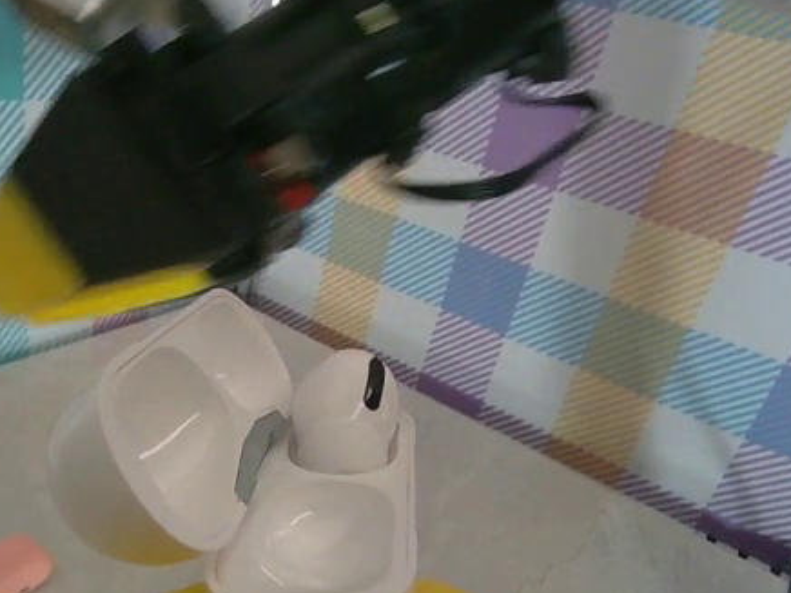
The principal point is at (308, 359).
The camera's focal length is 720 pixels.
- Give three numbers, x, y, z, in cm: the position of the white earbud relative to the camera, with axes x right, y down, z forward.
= [0.5, 0.7, 9.4]
